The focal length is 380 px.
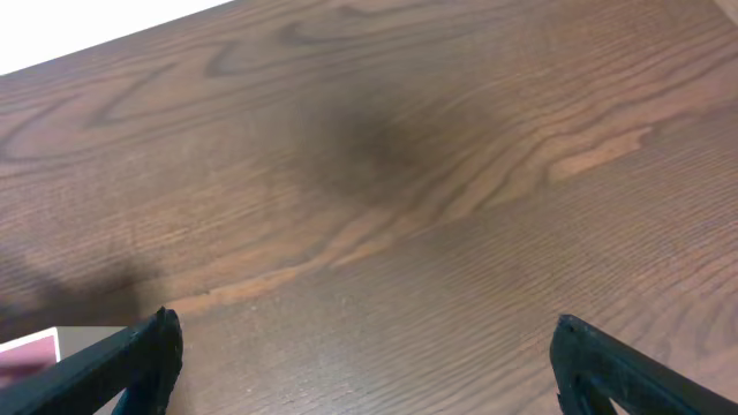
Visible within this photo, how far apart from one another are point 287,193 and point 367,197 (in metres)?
0.078

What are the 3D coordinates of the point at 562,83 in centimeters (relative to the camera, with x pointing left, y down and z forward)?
(-20.7, -12.9, 39.2)

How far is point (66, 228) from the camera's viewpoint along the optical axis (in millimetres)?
364

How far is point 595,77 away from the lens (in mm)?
392

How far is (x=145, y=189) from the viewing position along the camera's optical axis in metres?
0.374

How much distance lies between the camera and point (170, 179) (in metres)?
0.376

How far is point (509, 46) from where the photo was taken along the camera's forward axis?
410 mm

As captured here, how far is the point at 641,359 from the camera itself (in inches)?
2.81

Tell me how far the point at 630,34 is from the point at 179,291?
53.8 centimetres

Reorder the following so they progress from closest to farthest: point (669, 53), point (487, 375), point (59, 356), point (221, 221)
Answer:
1. point (59, 356)
2. point (487, 375)
3. point (221, 221)
4. point (669, 53)

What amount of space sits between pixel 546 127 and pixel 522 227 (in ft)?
0.364

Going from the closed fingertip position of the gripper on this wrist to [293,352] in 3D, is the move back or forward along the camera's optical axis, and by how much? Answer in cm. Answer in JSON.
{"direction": "forward", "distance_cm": 22.3}

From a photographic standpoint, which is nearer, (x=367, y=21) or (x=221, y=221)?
(x=221, y=221)

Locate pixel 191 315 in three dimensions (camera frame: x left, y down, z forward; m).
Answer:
(0.155, 0.097, 0.331)

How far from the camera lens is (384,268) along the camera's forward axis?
33.7 centimetres

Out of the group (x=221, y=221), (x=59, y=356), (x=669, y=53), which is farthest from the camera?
(x=669, y=53)

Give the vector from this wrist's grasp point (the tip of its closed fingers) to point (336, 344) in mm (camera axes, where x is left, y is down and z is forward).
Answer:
(25, 83, 223)

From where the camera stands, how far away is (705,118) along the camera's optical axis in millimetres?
371

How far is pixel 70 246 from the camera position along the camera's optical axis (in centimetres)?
35.8

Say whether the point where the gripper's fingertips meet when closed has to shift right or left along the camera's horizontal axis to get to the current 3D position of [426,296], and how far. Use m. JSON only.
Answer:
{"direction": "right", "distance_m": 0.053}

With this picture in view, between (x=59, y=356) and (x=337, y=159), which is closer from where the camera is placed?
(x=59, y=356)

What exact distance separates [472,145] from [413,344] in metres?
0.197

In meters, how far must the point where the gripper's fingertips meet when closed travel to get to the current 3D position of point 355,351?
0.238

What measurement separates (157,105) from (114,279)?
18.8 centimetres

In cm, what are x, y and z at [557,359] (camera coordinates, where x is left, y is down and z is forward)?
(-4.7, 3.8, 9.1)

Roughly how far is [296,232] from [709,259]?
36.9 cm

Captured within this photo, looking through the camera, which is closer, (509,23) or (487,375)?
(487,375)
